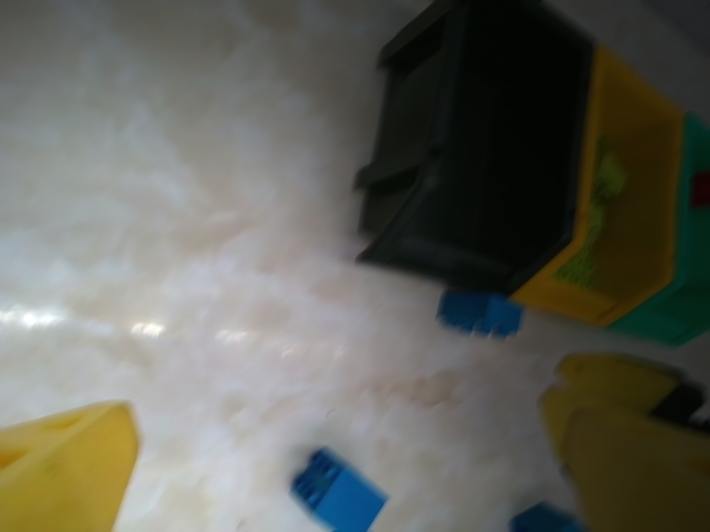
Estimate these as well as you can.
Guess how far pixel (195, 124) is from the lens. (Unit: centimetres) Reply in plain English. Pixel (195, 124) lies at roughly 24.2 cm from the camera.
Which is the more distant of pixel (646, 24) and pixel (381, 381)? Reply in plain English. Ranking pixel (646, 24) and pixel (381, 381) by depth, the farther comes out as pixel (646, 24).
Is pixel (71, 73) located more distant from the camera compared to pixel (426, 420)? nope
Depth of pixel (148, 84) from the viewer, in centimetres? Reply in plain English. The depth of pixel (148, 84) is 23.1 cm.
